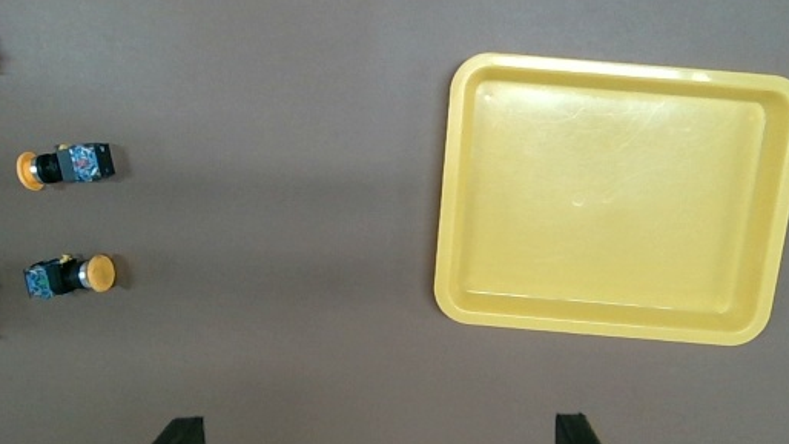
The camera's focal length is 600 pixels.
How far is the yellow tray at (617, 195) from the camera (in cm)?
57.4
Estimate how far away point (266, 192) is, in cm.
60.8
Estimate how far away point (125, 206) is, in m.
0.617
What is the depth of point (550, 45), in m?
0.570
